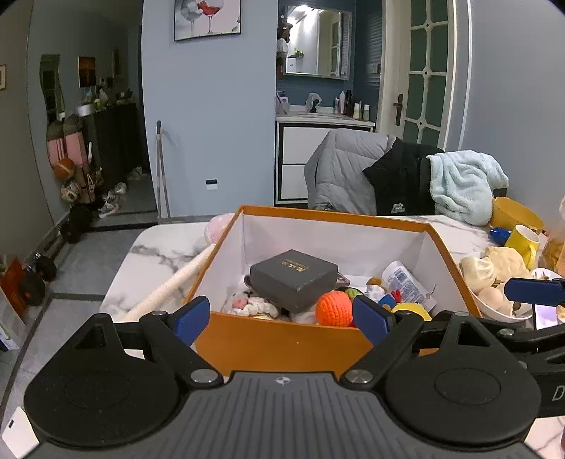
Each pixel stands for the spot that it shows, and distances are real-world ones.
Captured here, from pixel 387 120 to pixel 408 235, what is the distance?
1.617m

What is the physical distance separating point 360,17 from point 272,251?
2.311 meters

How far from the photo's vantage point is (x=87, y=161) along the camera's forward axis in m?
1.818

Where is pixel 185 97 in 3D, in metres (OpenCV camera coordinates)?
(-0.600, -0.846, 1.376)

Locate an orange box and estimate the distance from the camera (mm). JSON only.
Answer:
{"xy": [283, 348], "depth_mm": 207}

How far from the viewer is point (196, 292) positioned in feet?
0.734

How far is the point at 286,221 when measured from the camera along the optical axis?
36.7 centimetres

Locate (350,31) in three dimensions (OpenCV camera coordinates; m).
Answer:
(0.583, -1.780, 1.737)

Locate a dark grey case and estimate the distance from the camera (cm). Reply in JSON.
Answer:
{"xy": [295, 275], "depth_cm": 25.9}

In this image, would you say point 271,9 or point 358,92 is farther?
point 358,92

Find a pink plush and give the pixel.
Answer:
[219, 226]

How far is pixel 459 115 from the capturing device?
0.921 meters

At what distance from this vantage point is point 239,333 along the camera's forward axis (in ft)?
0.673

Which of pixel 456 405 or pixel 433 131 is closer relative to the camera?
pixel 456 405

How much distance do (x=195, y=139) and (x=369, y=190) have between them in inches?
46.11

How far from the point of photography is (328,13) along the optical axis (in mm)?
1710

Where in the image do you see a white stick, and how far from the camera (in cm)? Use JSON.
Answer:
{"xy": [170, 282], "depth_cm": 33.4}

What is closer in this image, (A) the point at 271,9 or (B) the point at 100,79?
(A) the point at 271,9

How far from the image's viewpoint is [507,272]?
348 millimetres

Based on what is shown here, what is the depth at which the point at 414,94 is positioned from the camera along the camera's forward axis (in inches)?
53.68

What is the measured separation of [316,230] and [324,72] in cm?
219.2

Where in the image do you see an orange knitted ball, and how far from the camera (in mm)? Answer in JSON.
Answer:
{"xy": [334, 309], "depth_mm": 223}

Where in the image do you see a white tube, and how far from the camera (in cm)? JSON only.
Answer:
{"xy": [406, 282], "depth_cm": 33.3}
